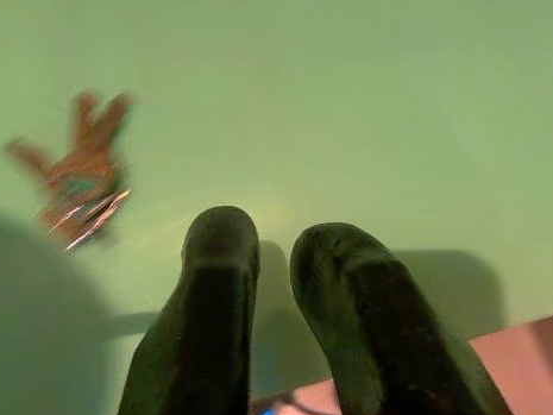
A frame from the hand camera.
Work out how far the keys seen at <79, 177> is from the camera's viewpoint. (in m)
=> 0.147 m
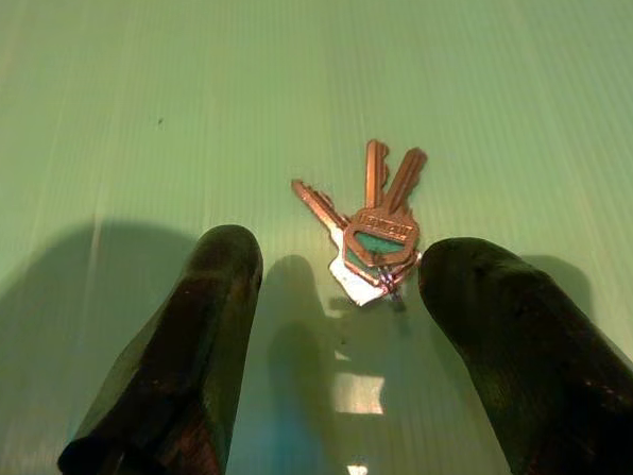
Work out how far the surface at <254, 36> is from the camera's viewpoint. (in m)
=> 0.185 m
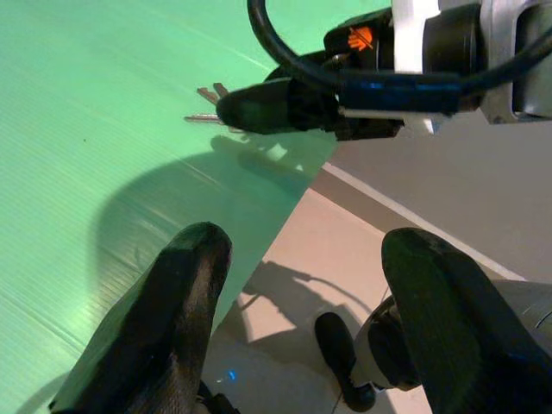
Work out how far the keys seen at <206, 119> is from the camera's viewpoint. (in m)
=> 0.259 m
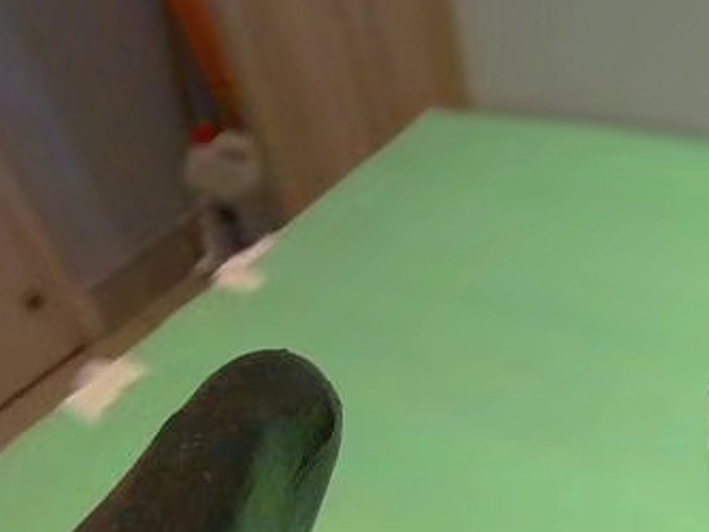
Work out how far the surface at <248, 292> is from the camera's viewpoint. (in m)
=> 0.566 m
